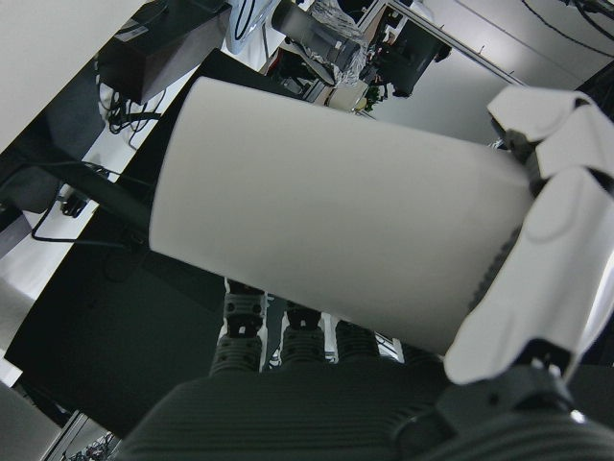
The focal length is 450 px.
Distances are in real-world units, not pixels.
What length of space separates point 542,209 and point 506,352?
29 mm

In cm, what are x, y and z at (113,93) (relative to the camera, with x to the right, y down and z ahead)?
(-28.9, -20.8, 65.9)

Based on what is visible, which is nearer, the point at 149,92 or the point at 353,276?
the point at 353,276

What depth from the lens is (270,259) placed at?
12.0 cm

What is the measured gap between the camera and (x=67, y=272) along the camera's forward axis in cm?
60.5

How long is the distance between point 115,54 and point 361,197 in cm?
55.8

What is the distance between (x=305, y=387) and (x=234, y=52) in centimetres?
83.8

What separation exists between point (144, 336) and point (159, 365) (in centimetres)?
4.3

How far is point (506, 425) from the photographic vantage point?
7.0 centimetres

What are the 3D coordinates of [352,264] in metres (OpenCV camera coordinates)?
(0.011, 0.008, 0.114)

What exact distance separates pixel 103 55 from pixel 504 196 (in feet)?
1.94

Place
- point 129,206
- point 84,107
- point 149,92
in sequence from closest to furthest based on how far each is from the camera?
point 129,206 → point 84,107 → point 149,92

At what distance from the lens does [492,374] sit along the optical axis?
0.08 metres

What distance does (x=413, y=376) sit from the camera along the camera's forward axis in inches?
4.10

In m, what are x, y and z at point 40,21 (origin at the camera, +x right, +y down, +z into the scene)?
(-0.225, -0.179, 0.373)

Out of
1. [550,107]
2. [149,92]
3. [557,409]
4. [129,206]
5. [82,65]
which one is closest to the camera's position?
[557,409]

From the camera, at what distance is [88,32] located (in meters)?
0.43

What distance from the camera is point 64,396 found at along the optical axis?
590mm

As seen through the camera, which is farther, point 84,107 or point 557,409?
point 84,107

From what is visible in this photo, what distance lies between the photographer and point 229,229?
119 mm

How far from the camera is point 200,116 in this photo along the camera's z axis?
0.394ft

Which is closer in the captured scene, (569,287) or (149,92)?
(569,287)

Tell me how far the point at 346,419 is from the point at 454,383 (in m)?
0.02
